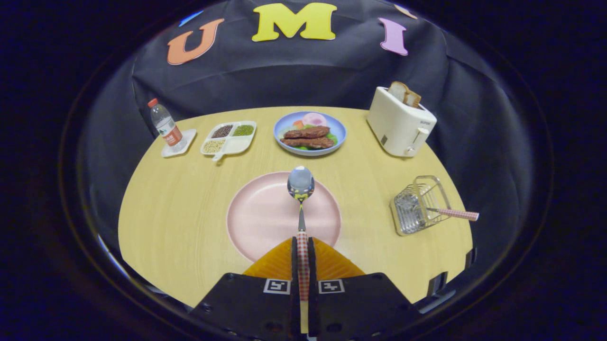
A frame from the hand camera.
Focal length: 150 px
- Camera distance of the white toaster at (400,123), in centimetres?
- About 31.5 cm.
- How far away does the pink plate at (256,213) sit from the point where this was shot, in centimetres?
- About 26.9 cm.
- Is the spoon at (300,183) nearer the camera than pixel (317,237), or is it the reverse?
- The spoon at (300,183).
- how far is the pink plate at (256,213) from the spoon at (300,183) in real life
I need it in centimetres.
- About 13.9 cm.
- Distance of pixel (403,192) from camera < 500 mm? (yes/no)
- Yes.
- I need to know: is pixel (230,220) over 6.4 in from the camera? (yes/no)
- Yes.
